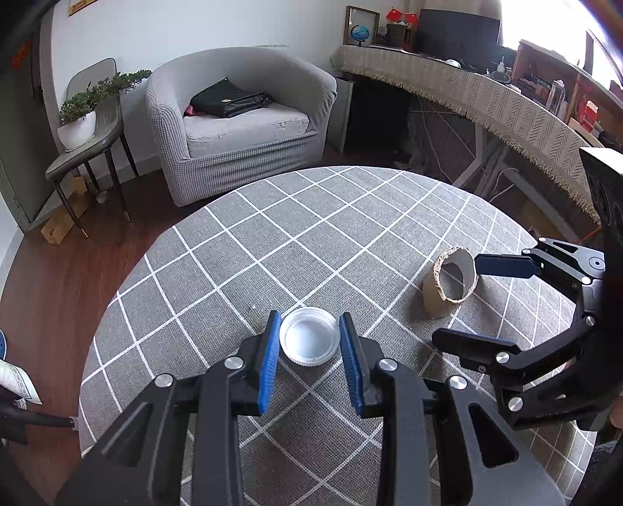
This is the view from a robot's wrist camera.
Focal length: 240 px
(1) Give me the depth of the grey armchair at pixel (x=238, y=121). Round it.
Solution: Roughly 30 in.
(2) If you stretched a string from the round grey checked table at pixel (x=319, y=234) straight to the black bag at pixel (x=230, y=103), how long would it be? Round it.
Solution: Roughly 36 in in a straight line.
(3) Quick one: depth of the white plastic lid at pixel (x=310, y=341)? Round it.
Solution: I'd estimate 5 in.
